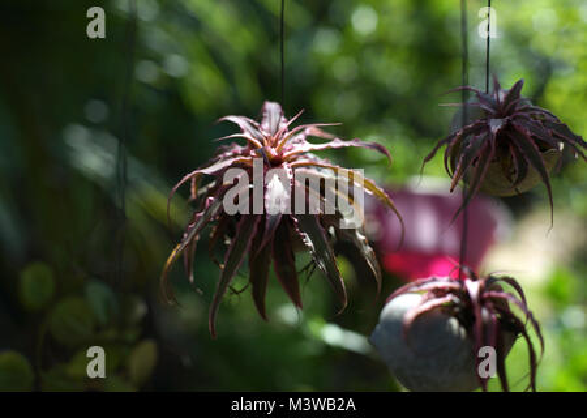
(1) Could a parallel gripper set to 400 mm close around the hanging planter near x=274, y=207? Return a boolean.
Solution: true
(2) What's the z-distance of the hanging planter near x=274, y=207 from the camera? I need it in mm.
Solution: about 972 mm
